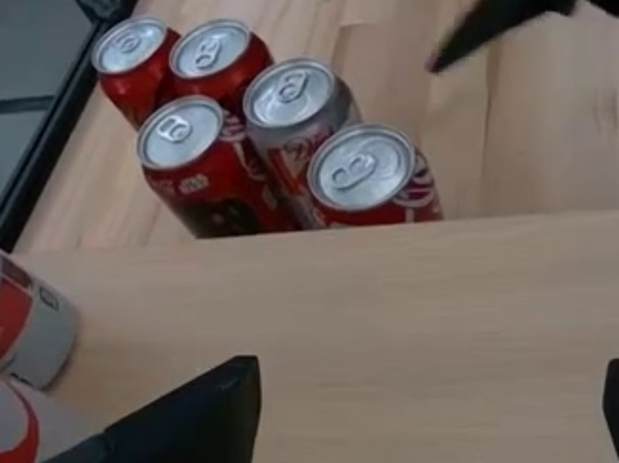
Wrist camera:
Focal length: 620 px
My fingers vs the red Coke Zero can near (x=371, y=175): how far apart, left to right (centimeters)?
left 1.6cm

Would moving the gripper 40cm in its pointing direction leave it still before the red Coke Zero can near (x=371, y=175)? Yes or no?
no

